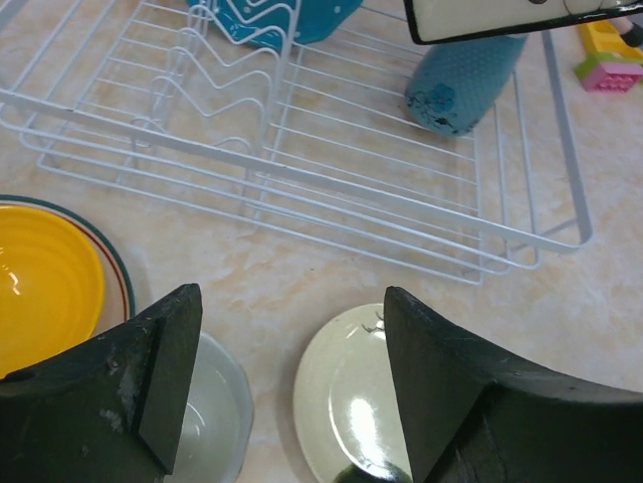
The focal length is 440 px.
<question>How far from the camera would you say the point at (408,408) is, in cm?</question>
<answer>11.8 cm</answer>
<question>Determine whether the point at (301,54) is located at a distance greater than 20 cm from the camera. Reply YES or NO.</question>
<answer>YES</answer>
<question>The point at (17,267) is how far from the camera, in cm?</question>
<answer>25.3 cm</answer>
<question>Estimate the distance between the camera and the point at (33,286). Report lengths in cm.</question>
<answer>25.2 cm</answer>
